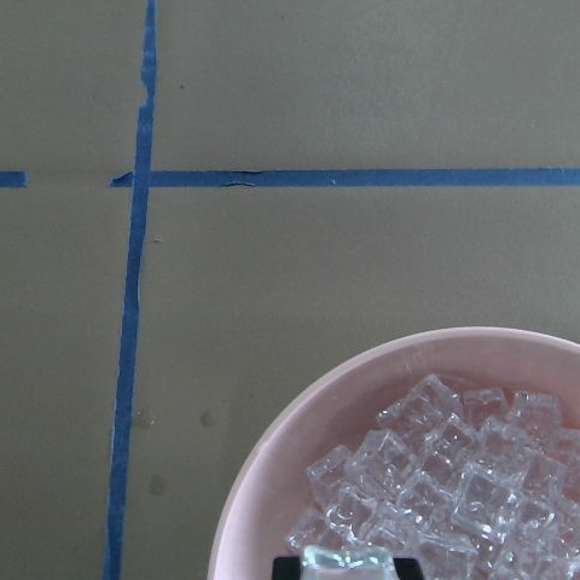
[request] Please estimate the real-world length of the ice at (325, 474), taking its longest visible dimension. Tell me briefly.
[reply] The longest measurement of the ice at (325, 474) is around 0.027 m.
